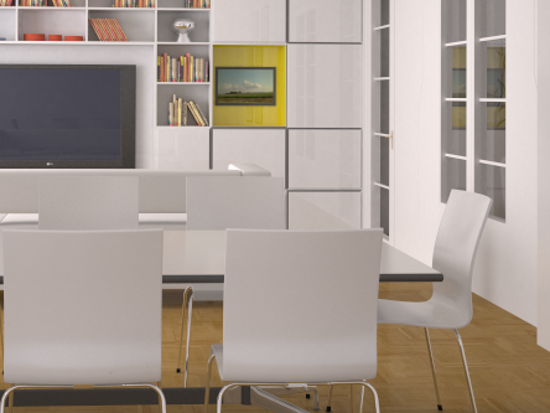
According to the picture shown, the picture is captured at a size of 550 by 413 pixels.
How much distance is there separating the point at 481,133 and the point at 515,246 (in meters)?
1.00

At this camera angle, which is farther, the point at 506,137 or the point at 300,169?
the point at 300,169

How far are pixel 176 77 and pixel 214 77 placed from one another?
466mm

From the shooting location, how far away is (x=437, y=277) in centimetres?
383

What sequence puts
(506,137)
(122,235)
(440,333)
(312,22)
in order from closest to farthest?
(122,235) < (440,333) < (506,137) < (312,22)

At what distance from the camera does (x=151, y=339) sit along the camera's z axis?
3.36 meters

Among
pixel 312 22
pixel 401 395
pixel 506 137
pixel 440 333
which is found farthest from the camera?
pixel 312 22

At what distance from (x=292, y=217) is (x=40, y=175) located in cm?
446

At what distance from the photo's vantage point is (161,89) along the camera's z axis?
10.8 m

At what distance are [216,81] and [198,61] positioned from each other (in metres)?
0.37

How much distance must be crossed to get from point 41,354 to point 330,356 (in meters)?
0.87

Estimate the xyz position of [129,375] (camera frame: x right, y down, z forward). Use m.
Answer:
(-0.44, 0.50, 3.35)

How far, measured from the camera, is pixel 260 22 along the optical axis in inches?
416

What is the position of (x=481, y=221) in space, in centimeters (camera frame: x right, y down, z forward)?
(78, 5, 428)

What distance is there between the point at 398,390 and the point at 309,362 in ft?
5.96

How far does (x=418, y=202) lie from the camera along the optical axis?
894 cm

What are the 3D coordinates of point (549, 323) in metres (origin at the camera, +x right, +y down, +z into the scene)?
(1.42, 0.59, 5.95)

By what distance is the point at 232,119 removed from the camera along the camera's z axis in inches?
430

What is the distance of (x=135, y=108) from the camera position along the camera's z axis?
10.7 metres

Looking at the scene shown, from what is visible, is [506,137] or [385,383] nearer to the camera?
[385,383]

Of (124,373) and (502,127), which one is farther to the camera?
(502,127)

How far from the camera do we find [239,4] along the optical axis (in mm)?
10510

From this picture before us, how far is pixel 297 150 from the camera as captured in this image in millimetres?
10742
